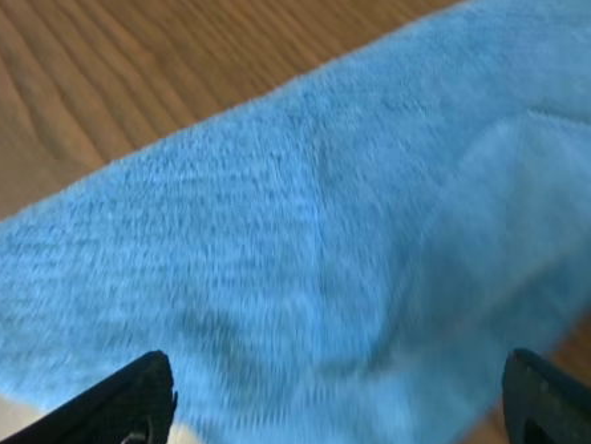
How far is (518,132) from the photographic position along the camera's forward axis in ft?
0.612

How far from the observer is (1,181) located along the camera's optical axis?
0.226 m

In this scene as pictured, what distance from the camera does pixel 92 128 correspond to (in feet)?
0.728

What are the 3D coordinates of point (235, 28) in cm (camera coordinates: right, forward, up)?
(-2.9, 21.8, 9.6)

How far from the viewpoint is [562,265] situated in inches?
6.90

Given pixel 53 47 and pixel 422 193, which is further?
pixel 53 47

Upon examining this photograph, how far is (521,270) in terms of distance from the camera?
0.178 metres

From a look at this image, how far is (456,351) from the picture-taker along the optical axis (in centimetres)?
17.7

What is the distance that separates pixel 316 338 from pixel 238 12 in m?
0.163

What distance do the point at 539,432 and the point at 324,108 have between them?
16.2cm

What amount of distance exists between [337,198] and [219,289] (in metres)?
0.067

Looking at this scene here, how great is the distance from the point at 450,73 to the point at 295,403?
0.538ft

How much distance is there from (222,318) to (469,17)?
0.181 metres

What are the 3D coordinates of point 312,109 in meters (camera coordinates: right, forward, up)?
(0.009, 0.203, 0.053)

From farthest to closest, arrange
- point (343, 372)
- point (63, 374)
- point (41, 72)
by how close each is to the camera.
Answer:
1. point (41, 72)
2. point (63, 374)
3. point (343, 372)

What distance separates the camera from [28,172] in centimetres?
22.4

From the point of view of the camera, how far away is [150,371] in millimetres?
90

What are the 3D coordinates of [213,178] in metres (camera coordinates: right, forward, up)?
(-0.038, 0.205, 0.020)

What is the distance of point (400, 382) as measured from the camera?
0.179 meters

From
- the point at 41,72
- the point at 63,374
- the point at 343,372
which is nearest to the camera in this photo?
the point at 343,372

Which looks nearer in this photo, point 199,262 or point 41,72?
point 199,262

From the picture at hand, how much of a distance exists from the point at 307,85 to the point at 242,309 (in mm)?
108

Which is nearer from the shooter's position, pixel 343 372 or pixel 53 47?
pixel 343 372
